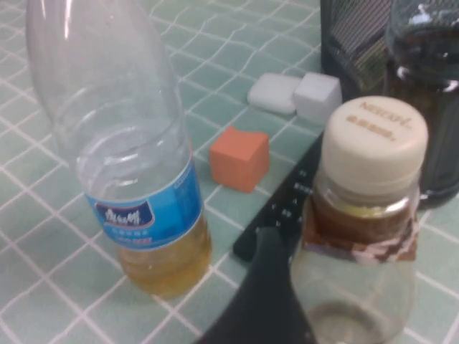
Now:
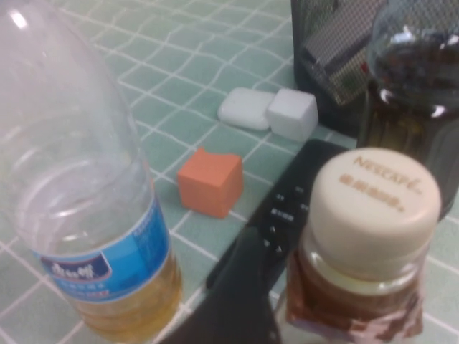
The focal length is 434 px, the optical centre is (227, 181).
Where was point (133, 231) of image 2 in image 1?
[173, 184]
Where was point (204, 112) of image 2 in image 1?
[235, 96]
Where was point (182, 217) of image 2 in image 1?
[213, 191]
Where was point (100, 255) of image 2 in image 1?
[146, 202]
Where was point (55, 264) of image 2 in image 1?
[109, 210]
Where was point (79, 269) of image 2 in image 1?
[129, 214]
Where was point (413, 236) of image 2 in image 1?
[403, 162]
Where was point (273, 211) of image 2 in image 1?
[296, 185]
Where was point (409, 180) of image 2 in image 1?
[403, 119]
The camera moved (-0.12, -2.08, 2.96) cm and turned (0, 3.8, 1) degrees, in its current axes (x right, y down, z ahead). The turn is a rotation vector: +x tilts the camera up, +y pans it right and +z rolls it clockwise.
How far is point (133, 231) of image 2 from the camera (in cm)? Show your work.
Same point in image 1: (173, 184)
Lens distortion: small
Without the rotation = (173, 184) rotated by (0, -3.8, -1) degrees = (144, 185)
Shift in y = 185 − 231 = -46 px
Pixels from centre = 185 − 181 = 4 px
Depth = (focal length × move down − pixels from centre × move ahead) ÷ shift = (434 × (-2.08) − 4 × 2.96) ÷ (-46) = (-902.72 − 11.84) ÷ (-46) = -914.56 ÷ (-46) = 19.9 cm
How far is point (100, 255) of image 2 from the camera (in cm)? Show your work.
Same point in image 1: (146, 202)
Lens distortion: small
Without the rotation = (146, 202) rotated by (0, -3.8, -1) degrees = (116, 204)
Shift in y = 204 − 255 = -51 px
Pixels from centre = 204 − 181 = 23 px
Depth = (focal length × move down − pixels from centre × move ahead) ÷ shift = (434 × (-2.08) − 23 × 2.96) ÷ (-51) = (-902.72 − 68.08) ÷ (-51) = -970.8 ÷ (-51) = 19.0 cm
